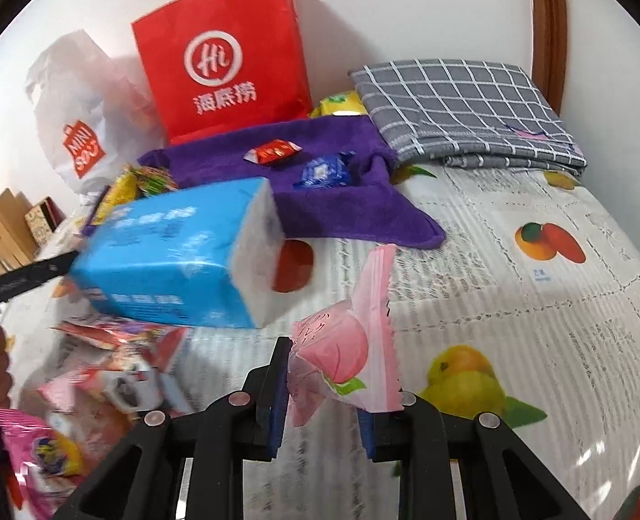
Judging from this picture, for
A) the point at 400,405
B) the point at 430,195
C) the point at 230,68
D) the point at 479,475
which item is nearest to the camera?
the point at 479,475

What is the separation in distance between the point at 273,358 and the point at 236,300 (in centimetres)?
6.2

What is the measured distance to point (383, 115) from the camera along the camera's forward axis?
0.300m

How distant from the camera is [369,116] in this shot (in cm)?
31.8

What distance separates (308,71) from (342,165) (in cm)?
27.4

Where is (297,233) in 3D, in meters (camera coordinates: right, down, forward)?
(-0.018, -0.021, 0.220)

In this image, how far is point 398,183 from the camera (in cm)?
26.1

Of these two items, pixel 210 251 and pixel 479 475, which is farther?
pixel 210 251

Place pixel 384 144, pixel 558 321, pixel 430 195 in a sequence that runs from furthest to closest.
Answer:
pixel 384 144, pixel 430 195, pixel 558 321

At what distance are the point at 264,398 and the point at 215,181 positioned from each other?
306mm

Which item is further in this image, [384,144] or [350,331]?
[384,144]

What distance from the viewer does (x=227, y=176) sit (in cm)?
32.4

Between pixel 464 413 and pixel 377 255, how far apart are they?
9.7cm

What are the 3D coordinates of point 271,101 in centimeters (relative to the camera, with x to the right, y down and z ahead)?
(-6.7, -22.0, 34.1)

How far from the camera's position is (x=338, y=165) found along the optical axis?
0.256 m

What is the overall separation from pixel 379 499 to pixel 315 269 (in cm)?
14.9

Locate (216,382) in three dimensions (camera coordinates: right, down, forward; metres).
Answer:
(-0.060, 0.070, 0.142)

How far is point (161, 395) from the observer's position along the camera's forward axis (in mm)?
111

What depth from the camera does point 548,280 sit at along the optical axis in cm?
15.6

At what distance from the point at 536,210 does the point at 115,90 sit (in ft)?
1.930

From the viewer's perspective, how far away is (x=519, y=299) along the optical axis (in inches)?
5.95

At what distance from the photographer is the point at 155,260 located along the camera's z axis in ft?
0.453

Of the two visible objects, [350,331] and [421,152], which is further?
[421,152]
